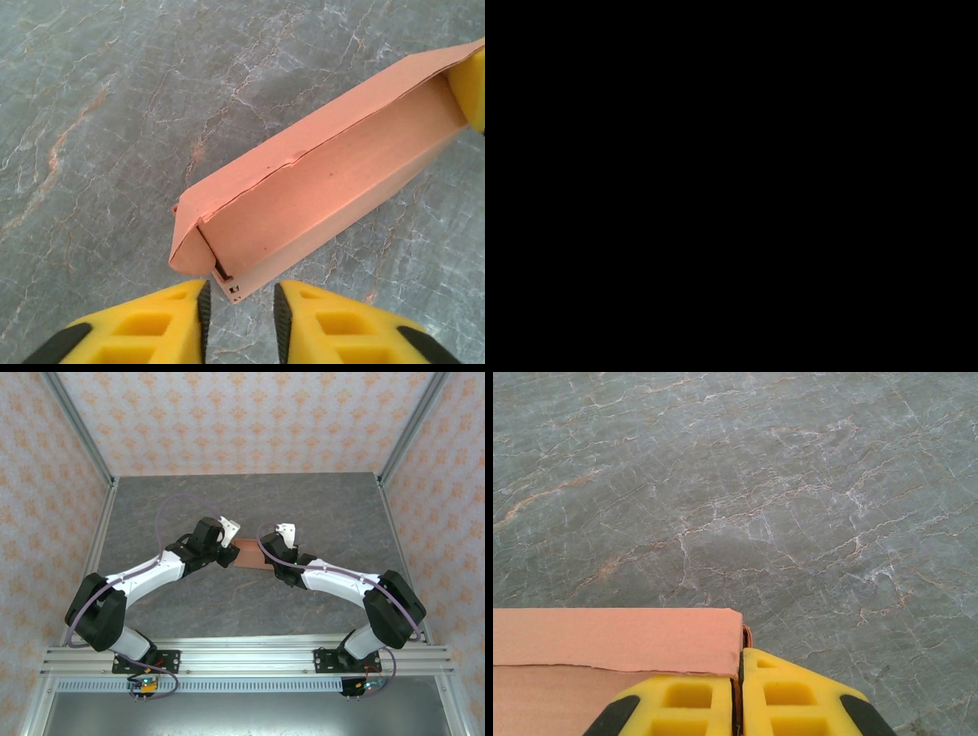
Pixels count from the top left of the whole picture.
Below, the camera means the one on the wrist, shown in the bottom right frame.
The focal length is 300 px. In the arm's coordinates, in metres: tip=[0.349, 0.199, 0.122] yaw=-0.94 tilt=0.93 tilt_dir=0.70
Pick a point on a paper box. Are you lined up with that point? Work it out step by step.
Paper box: at (614, 641)
Spot straight below the gripper: (753, 682)
Error right in the picture: about -0.040 m
Error up in the picture: about 0.006 m
Picture right, in the arm's axes = (cos(yaw), sin(yaw)) = (cos(-0.94), sin(-0.94)) = (0.590, -0.808)
Picture up, in the arm's axes = (-sin(yaw), cos(yaw)) = (0.808, 0.590)
Move = error right * picture right + error up * picture up = -0.040 * (0.590, -0.808) + 0.006 * (0.808, 0.590) = (-0.019, 0.036) m
Goal = tip + move = (0.349, 0.199) + (-0.019, 0.036) = (0.330, 0.235) m
Length of the move = sqrt((-0.019)^2 + 0.036^2) = 0.041 m
Lined up (within 0.02 m)? 0.041 >= 0.02, so no
